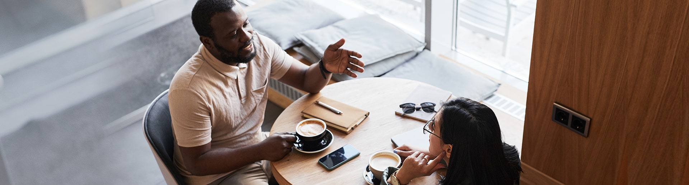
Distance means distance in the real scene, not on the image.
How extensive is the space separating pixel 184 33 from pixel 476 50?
1.88 metres

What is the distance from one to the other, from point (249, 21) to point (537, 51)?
2.35 meters

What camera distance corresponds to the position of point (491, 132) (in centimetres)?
145

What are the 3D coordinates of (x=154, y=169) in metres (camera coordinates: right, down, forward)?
(-1.11, 0.45, 3.05)

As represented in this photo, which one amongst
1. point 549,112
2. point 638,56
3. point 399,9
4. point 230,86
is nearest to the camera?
point 638,56

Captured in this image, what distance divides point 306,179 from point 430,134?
44 cm

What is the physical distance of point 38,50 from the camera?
2602 mm

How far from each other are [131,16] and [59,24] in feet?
1.40

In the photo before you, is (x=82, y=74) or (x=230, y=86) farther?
(x=82, y=74)

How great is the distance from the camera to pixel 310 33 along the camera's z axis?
10.6 ft

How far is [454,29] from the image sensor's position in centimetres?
333

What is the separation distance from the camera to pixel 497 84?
9.54ft

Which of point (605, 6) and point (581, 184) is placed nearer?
point (605, 6)

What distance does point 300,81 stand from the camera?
2.34 meters

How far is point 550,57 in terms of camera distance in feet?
4.96

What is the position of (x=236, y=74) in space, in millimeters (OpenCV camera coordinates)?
(-421, -72, 2035)

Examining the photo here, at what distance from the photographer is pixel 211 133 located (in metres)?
2.05

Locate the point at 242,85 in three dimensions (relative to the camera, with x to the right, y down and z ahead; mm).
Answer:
(-408, -27, 2092)

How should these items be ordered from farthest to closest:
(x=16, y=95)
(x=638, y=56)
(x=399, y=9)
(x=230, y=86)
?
(x=399, y=9) > (x=16, y=95) > (x=230, y=86) > (x=638, y=56)

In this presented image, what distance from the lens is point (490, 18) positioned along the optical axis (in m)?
3.08

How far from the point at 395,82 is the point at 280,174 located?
0.77 m

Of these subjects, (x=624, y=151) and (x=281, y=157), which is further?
(x=281, y=157)

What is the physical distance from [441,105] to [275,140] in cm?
62
